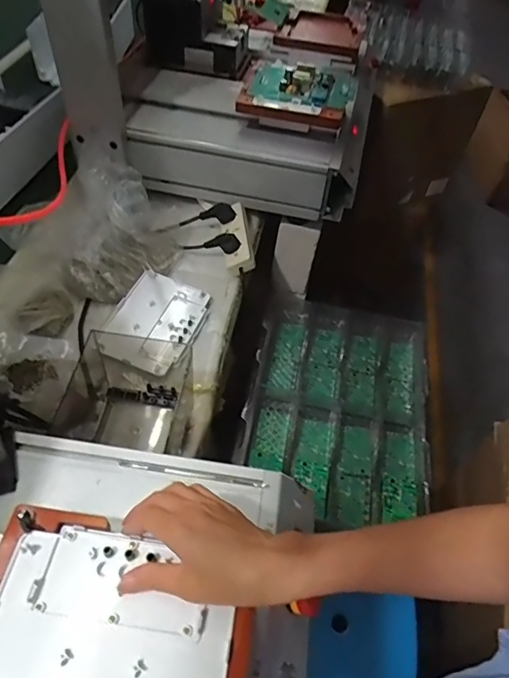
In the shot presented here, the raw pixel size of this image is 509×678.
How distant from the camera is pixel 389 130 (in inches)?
55.05

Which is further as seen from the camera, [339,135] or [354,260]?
[354,260]

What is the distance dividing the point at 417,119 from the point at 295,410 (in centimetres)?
94.6

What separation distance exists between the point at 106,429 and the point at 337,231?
1418 mm

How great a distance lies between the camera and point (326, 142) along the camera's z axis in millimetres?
912

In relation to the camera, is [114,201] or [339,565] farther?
[114,201]

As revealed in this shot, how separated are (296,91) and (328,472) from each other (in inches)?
27.23

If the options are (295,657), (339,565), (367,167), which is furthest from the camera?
(367,167)

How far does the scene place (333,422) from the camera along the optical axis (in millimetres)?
952

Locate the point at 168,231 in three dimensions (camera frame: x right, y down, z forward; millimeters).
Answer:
(-163, -204, 918)

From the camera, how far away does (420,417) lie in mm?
966

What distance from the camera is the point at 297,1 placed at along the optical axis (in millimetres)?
1697

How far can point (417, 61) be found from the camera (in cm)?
122.6

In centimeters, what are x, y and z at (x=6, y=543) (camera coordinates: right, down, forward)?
(-21.5, 17.7, 41.9)

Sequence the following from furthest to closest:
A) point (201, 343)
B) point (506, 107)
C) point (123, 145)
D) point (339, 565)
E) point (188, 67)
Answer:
1. point (506, 107)
2. point (188, 67)
3. point (123, 145)
4. point (201, 343)
5. point (339, 565)

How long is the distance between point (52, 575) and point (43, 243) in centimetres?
62.0

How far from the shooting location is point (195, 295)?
83.7 centimetres

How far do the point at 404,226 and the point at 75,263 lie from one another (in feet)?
4.45

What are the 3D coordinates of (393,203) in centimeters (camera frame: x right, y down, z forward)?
(49.6, -48.2, 172.6)

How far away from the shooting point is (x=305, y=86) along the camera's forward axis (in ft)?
2.90

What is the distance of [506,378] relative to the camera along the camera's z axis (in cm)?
174.5

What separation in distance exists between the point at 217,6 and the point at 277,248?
20.83 inches

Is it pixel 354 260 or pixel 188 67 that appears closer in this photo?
pixel 188 67
